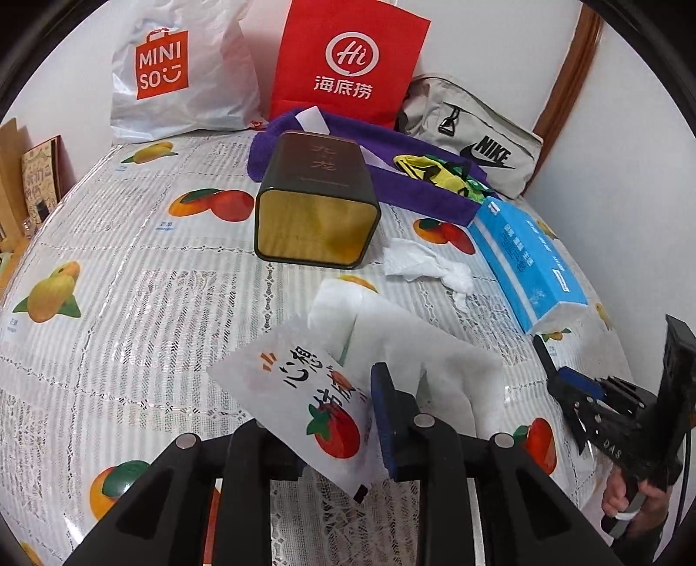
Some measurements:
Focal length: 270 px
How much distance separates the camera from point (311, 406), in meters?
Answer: I'd say 0.089 meters.
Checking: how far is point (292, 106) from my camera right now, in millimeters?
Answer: 355 millimeters, roughly.
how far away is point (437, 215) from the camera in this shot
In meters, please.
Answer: 0.296 meters.
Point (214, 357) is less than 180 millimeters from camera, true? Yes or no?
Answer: yes
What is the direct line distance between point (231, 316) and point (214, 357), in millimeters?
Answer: The distance is about 30 millimeters.
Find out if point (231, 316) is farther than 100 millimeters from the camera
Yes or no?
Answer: yes
